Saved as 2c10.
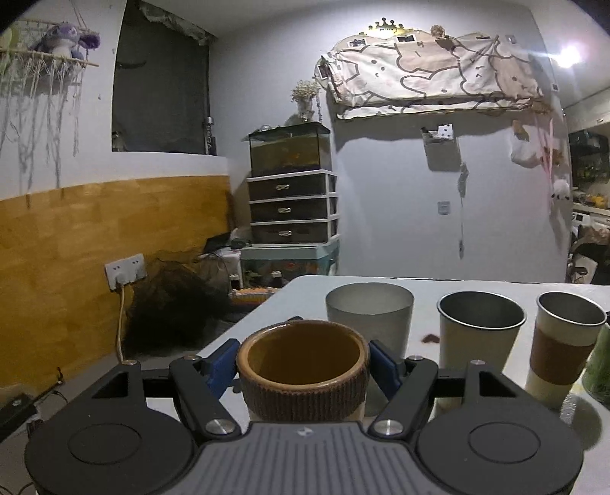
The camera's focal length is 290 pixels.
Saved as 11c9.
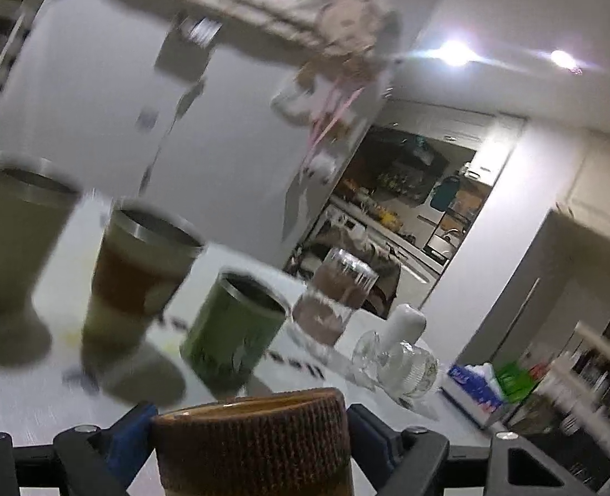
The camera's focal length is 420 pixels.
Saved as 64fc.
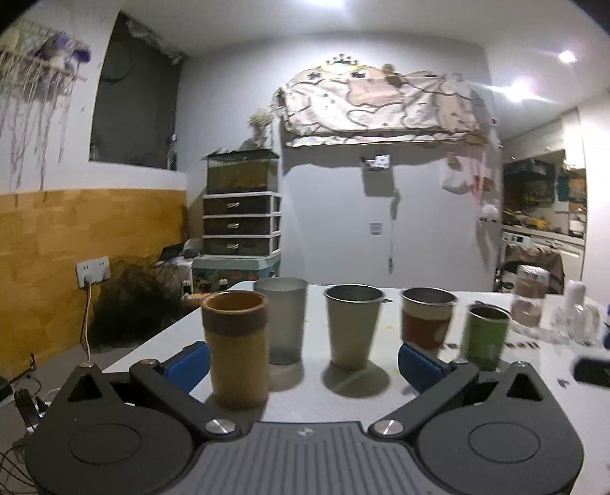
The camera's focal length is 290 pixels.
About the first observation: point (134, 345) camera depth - 71.4 cm
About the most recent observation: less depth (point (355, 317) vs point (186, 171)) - point (355, 317)
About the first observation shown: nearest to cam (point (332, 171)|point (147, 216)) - point (147, 216)
